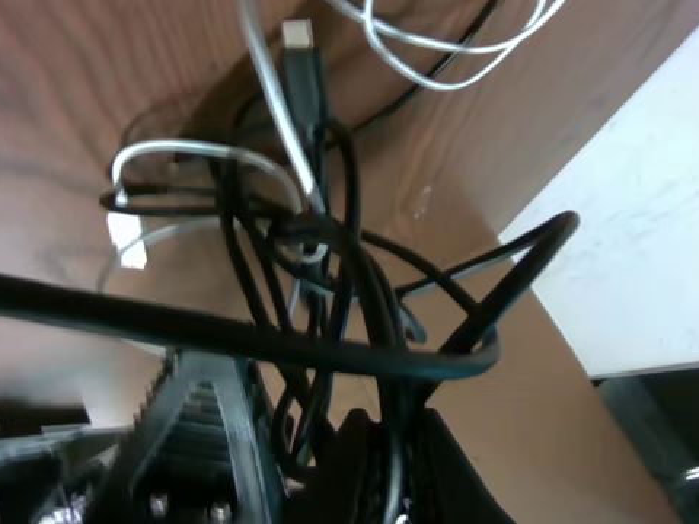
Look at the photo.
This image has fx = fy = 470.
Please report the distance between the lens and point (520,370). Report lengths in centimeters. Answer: 96.7 centimeters.
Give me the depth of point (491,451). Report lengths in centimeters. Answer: 92.3 centimeters.
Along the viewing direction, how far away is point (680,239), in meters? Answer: 0.600 meters.
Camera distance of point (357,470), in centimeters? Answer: 6.8 centimeters.
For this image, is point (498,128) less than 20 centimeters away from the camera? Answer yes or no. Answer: No.
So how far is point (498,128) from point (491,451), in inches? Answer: 28.5 inches.
